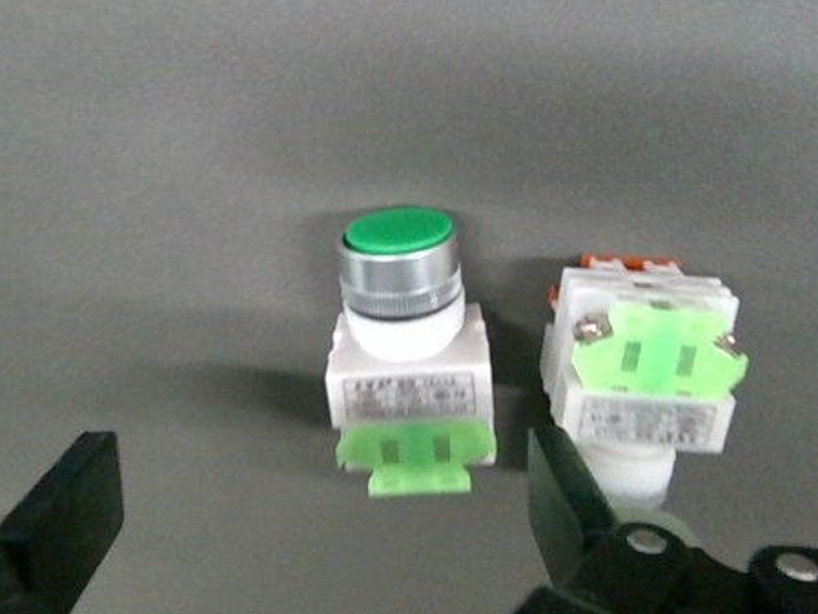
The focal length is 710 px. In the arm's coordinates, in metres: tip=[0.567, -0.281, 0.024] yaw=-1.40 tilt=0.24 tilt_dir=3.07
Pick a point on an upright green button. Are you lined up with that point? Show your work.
Upright green button: pixel (403, 312)
Where the gripper would land: (339, 405)
Gap right in the image ≈ 0.018 m
Gap up in the image ≈ 0.041 m
Image right, in the arm's axes = (cos(yaw), sin(yaw)) = (cos(-1.40), sin(-1.40)) = (0.170, -0.985)
Image up, in the arm's axes = (-sin(yaw), cos(yaw)) = (0.985, 0.170)
Move = gap right × image right + gap up × image up = 0.018 × (0.170, -0.985) + 0.041 × (0.985, 0.170) = (0.043, -0.011) m
Target = tip + move = (0.567, -0.281) + (0.043, -0.011) = (0.610, -0.292) m
Length of the move = √(0.043² + (-0.011)²) = 0.044 m
Lined up (within 0.02 m)? 0.044 ≥ 0.02, so no
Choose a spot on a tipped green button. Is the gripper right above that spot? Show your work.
Tipped green button: pixel (644, 376)
Where the gripper would land: (339, 405)
Gap right in the image ≈ 0.071 m
Gap up in the image ≈ 0.025 m
Image right, in the arm's axes = (cos(yaw), sin(yaw)) = (cos(-1.40), sin(-1.40)) = (0.170, -0.985)
Image up, in the arm's axes = (-sin(yaw), cos(yaw)) = (0.985, 0.170)
Move = gap right × image right + gap up × image up = 0.071 × (0.170, -0.985) + 0.025 × (0.985, 0.170) = (0.037, -0.066) m
Target = tip + move = (0.567, -0.281) + (0.037, -0.066) = (0.604, -0.347) m
Length of the move = √(0.037² + (-0.066)²) = 0.076 m
Lined up (within 0.02 m)? 0.076 ≥ 0.02, so no
